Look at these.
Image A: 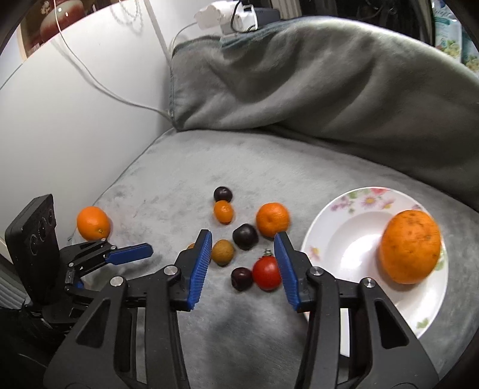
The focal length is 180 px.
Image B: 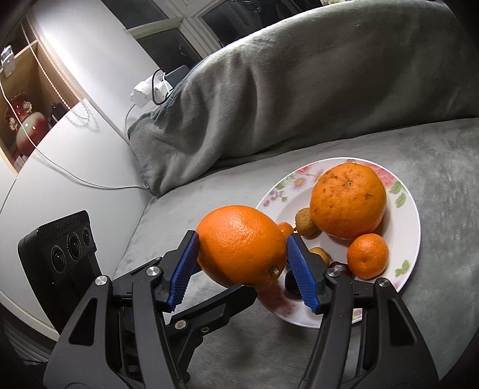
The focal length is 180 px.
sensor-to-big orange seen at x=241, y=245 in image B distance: 4.3 in
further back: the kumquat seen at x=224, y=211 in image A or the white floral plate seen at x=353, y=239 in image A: the kumquat
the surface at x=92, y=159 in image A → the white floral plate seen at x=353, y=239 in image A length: 19.1 in
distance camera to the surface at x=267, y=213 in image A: 7.3 in
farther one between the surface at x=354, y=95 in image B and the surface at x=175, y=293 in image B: the surface at x=354, y=95 in image B
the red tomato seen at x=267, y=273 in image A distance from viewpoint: 6.1 in
